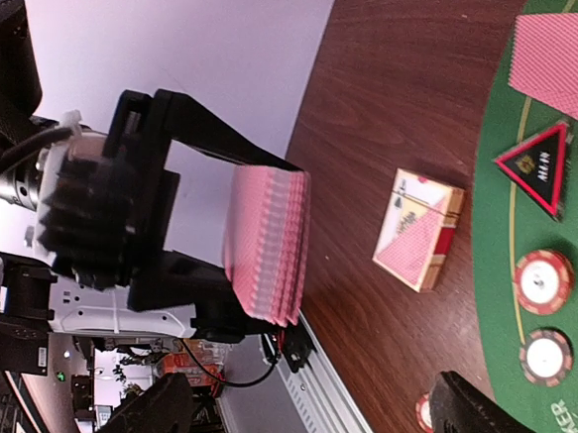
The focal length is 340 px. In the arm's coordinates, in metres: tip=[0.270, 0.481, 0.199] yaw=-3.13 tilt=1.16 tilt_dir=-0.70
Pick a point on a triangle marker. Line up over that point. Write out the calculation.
Triangle marker: at (534, 163)
Spot straight below the gripper: (543, 324)
Gap right in the picture ≈ 0.012 m (as if seen from straight overhead; perspective puts the point's pixel left of the landing spot)
Gap up in the picture ≈ 0.106 m
Picture right, in the arm's axes = (cos(yaw), sin(yaw)) = (cos(-3.13), sin(-3.13)) = (-1.000, -0.012)
Picture up, in the arm's axes = (-sin(yaw), cos(yaw)) = (0.012, -1.000)
Move = gap right × picture right + gap up × picture up = 0.012 × (-1.000, -0.012) + 0.106 × (0.012, -1.000) = (-0.011, -0.106) m
Target = tip + move = (0.270, 0.481) + (-0.011, -0.106) = (0.259, 0.375) m
Length of the move = √((-0.011)² + (-0.106)²) = 0.107 m
Lined up already (within 0.02 m)? 0.107 ≥ 0.02, so no
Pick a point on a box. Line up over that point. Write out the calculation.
Box: at (424, 206)
Spot straight below the gripper: (543, 324)
Gap right in the picture ≈ -0.086 m
Gap up in the picture ≈ 0.098 m
Picture right, in the arm's axes = (cos(yaw), sin(yaw)) = (cos(-3.13), sin(-3.13)) = (-1.000, -0.012)
Picture up, in the arm's axes = (-sin(yaw), cos(yaw)) = (0.012, -1.000)
Move = gap right × picture right + gap up × picture up = -0.086 × (-1.000, -0.012) + 0.098 × (0.012, -1.000) = (0.087, -0.097) m
Target = tip + move = (0.270, 0.481) + (0.087, -0.097) = (0.357, 0.384) m
Length of the move = √(0.087² + (-0.097)²) = 0.130 m
Lined up already (within 0.02 m)? 0.130 ≥ 0.02, so no
